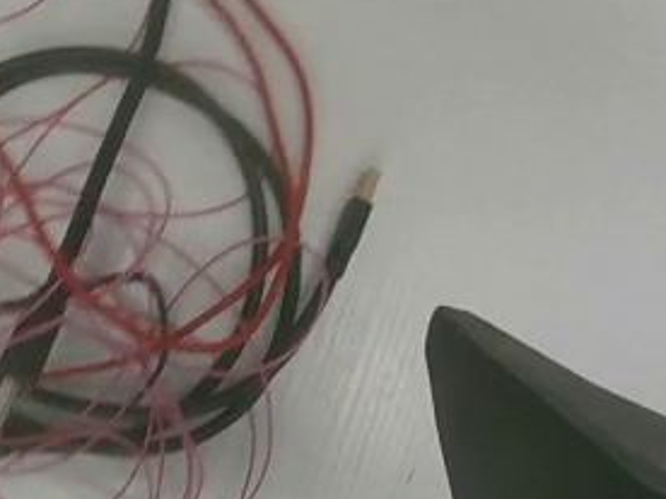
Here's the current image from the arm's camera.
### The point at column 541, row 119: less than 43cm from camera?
yes

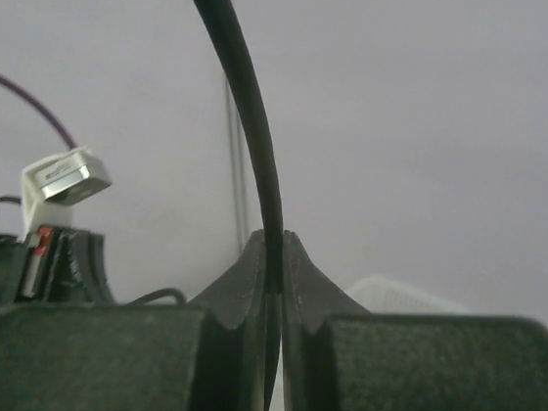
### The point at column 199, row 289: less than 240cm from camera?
yes

